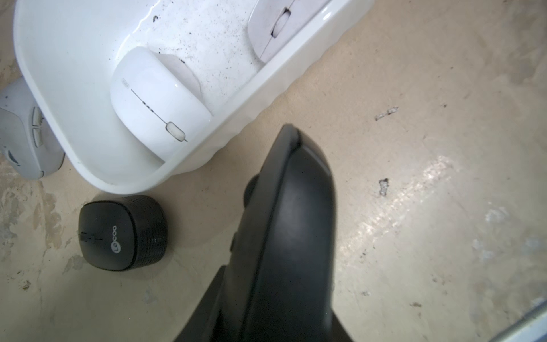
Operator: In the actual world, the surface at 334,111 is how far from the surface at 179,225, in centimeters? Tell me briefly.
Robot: Taking depth into account, the surface at 334,111 and the surface at 179,225 are 15.3 cm apart.
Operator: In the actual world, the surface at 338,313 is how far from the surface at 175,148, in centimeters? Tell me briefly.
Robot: Taking depth into account, the surface at 338,313 and the surface at 175,148 are 16.2 cm apart.
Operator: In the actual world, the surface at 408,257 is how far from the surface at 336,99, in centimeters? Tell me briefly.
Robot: Taking depth into account, the surface at 408,257 and the surface at 336,99 are 11.4 cm apart.
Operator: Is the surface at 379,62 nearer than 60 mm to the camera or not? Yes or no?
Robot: no
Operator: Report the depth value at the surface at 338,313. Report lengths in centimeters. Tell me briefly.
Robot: Along the camera's viewing axis, the surface at 338,313 is 13.9 cm out.
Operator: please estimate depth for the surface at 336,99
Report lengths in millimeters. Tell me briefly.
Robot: The distance between the lens and the surface at 336,99 is 139 mm.
